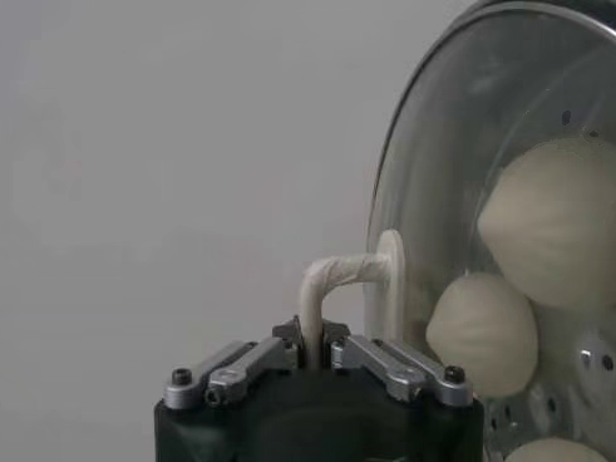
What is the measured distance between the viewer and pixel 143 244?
486 mm

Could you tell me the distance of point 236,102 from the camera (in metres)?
0.497

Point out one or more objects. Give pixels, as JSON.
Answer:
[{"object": "clear glass cover", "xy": [452, 176]}]

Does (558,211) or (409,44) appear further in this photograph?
(409,44)

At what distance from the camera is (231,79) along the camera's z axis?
1.623ft

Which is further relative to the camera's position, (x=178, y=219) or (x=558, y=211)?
(x=178, y=219)

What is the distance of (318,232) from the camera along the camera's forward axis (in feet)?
1.688

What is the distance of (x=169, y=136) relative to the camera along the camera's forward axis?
1.598 feet

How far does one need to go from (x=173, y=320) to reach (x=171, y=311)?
1.1cm

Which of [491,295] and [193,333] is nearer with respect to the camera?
[491,295]

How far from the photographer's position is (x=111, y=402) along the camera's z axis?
1.587 feet

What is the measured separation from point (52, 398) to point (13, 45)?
419mm

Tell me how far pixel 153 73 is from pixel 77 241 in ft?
0.723

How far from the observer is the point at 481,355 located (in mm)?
239

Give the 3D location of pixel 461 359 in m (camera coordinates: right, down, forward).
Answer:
(0.090, 0.075, 0.247)

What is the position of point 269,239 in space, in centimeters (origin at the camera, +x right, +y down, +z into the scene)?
(-4.8, 1.0, 50.7)

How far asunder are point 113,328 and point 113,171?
18.8 cm

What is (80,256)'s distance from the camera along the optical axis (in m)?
0.476
